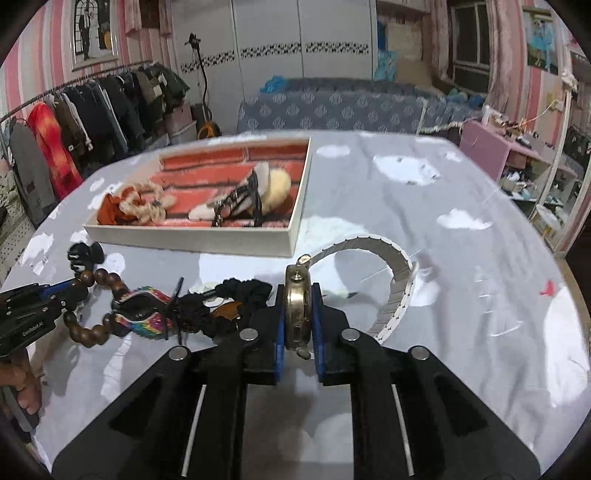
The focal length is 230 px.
Question: Pick the nearer of the point at x=169, y=398 and the point at x=106, y=252.
[1] the point at x=169, y=398 [2] the point at x=106, y=252
Answer: [1]

Question: Pick the nearer of the point at x=346, y=356 and the point at x=143, y=242.
[1] the point at x=346, y=356 [2] the point at x=143, y=242
Answer: [1]

Question: Pick the nearer of the point at x=109, y=277 and the point at x=330, y=422.
[1] the point at x=109, y=277 [2] the point at x=330, y=422
Answer: [2]

Question: Need depth of the point at x=291, y=334 from the camera.
[1] 0.10 meters [2] 0.05 meters
Answer: [1]

Question: Determine the distance from the point at x=346, y=356 to the point at x=106, y=252.
[1] 0.54 meters [2] 0.33 meters [3] 0.20 meters [4] 0.90 meters
Answer: [2]

Question: Between the point at x=330, y=422 and the point at x=143, y=242, what's the distance?
[1] 0.15 meters [2] 0.26 meters
Answer: [2]

